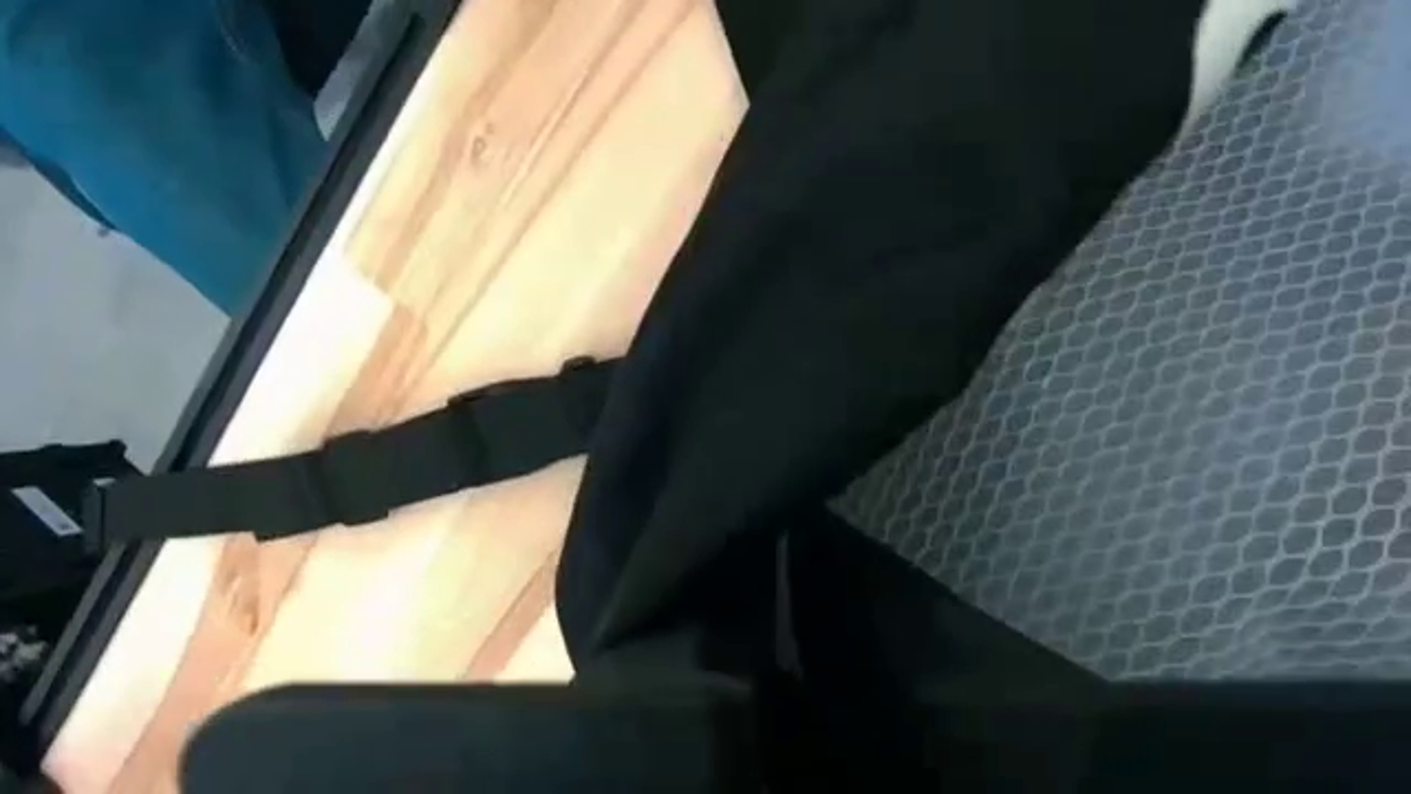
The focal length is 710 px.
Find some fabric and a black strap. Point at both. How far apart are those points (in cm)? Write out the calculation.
Fabric: pixel (155, 106), depth ≈ 48.7 cm
Black strap: pixel (516, 426), depth ≈ 23.3 cm
Gap across the image ≈ 38.5 cm
Depth gap = 48.7 - 23.3 = 25.4 cm
Straight-line distance = sqrt(gap across the image^2 + depth gap^2) = sqrt(38.5^2 + 25.4^2) = 46.1 cm
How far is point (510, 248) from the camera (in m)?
0.236
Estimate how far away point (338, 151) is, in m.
0.251
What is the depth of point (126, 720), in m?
0.287
